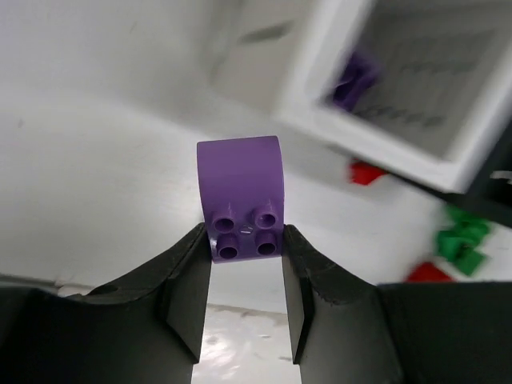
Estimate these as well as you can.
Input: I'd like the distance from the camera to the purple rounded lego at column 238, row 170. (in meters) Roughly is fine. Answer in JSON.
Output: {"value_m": 0.12}
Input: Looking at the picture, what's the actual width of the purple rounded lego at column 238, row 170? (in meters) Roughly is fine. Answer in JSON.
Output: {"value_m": 0.03}
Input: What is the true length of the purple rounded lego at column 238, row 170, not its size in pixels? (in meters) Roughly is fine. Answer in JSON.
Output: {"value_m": 0.05}
